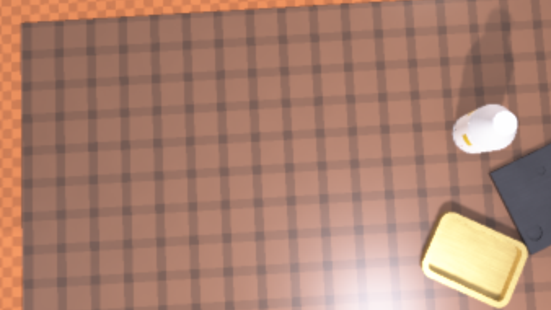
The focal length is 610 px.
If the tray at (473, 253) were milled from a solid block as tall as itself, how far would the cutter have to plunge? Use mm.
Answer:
25 mm
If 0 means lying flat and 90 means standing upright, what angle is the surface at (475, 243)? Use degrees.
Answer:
0 degrees
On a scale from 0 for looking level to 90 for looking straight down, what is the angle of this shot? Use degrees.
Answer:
84 degrees
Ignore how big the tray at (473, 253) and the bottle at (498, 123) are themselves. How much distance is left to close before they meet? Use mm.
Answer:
98 mm
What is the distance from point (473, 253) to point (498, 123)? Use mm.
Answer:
266 mm
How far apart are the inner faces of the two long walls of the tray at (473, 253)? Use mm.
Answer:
87 mm
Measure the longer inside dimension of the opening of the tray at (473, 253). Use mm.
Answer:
125 mm
